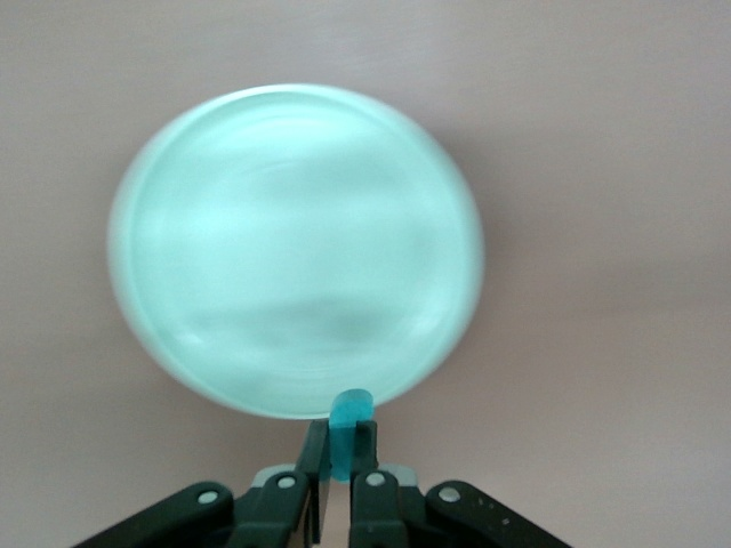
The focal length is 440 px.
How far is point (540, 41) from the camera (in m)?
0.24
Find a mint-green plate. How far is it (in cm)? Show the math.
Location: (295, 236)
Edges: (296, 85), (296, 417)
Apparent span = 417 - 85 = 332 px
True span: about 19.7 cm
Depth = focal length * true span / apparent span = 440 * 19.7 / 332 = 26.1 cm
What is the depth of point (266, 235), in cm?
26.4
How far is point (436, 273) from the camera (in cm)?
26.6
